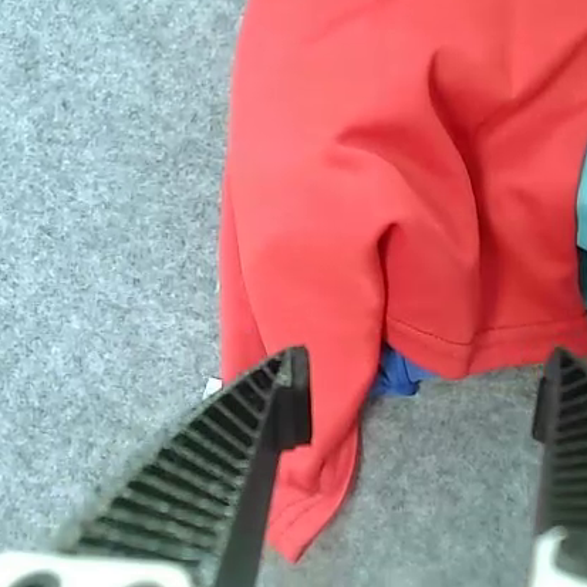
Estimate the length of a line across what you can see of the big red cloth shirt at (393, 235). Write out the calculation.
Real size: about 15.3 cm
Edges: (221, 227), (575, 245)
Apparent size = sqrt((575 - 221)^2 + (245 - 227)^2) = 354 px
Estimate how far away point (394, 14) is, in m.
0.23
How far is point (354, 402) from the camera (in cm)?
25.3
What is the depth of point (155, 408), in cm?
30.1
